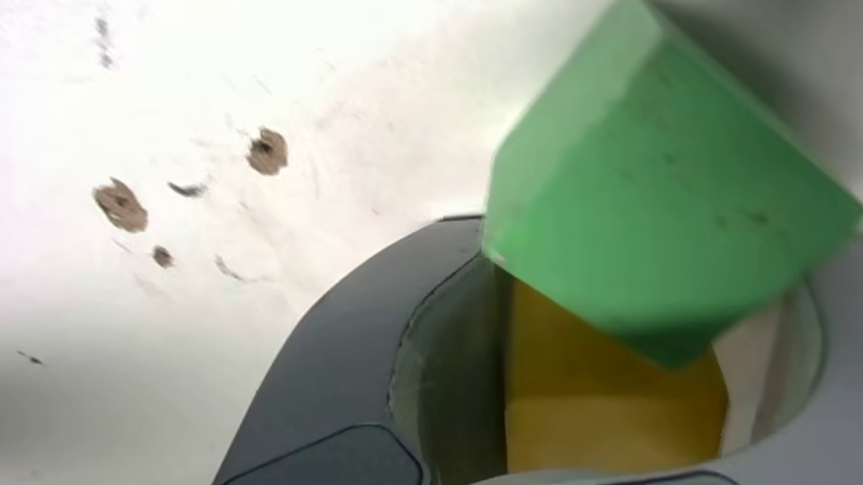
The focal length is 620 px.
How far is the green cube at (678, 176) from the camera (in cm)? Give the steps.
Physical size ≈ 3.8 cm
Edge pixels: (561, 304), (752, 97)
Apparent size = √((752 - 561)² + (304 - 97)²) = 282 px
Depth = focal length · physical size / apparent size = 620 · 3.8 / 282 = 8.4 cm
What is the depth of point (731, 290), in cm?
8.9
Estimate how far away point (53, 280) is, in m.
0.154
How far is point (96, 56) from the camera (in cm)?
12.1
